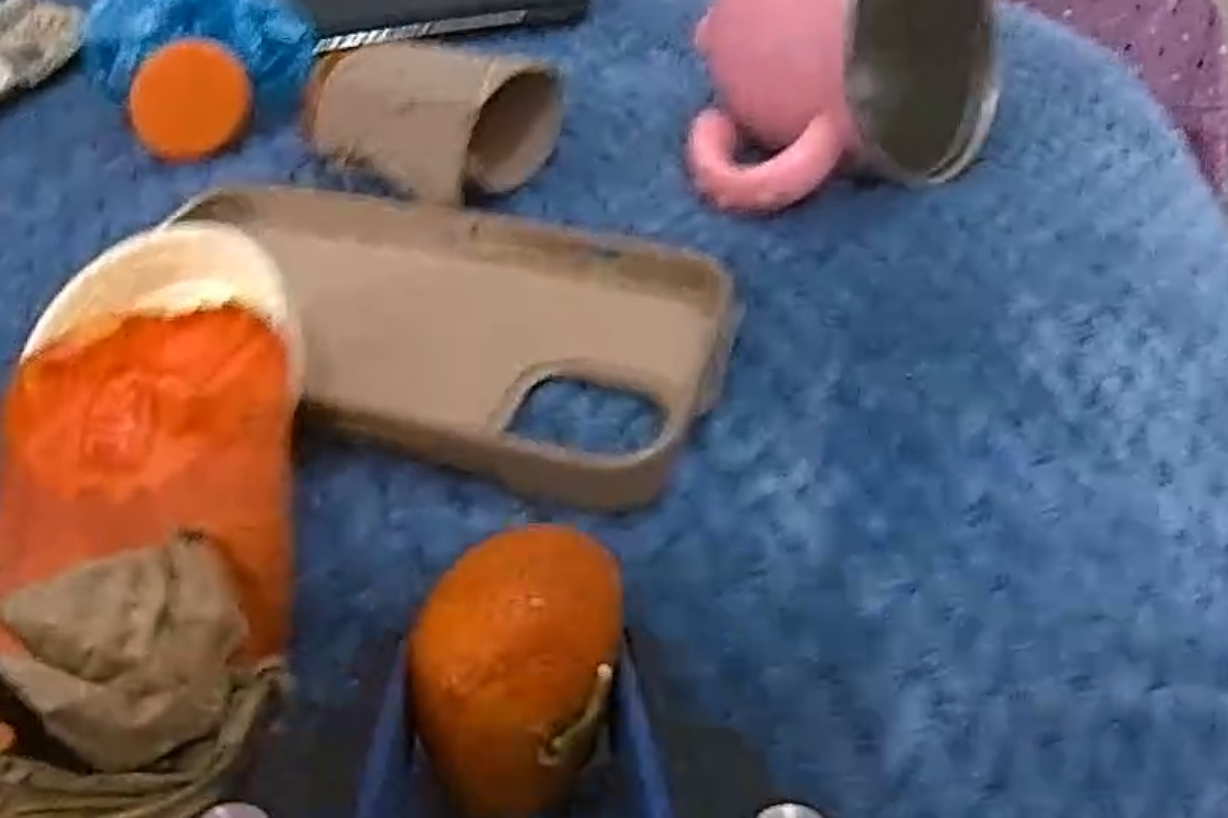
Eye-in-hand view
I'm trying to tell which is farther from the camera, the phone case or the orange wrapper.
phone case
Actual length of the cardboard tube, please. (Unit: mm)
72
Estimate how far from the lens the cardboard tube is. (Unit: mm)
230
